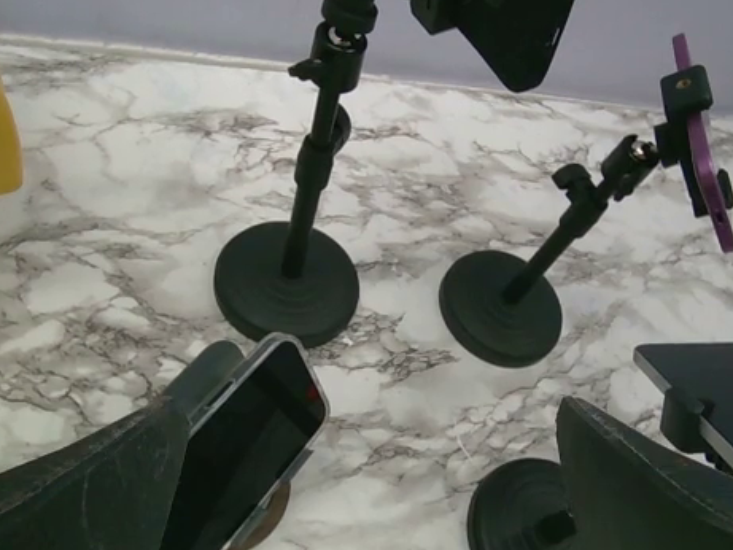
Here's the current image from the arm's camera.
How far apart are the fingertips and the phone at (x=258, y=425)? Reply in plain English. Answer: From the fingertips, the distance to the phone at (x=258, y=425) comes to 194 millimeters.
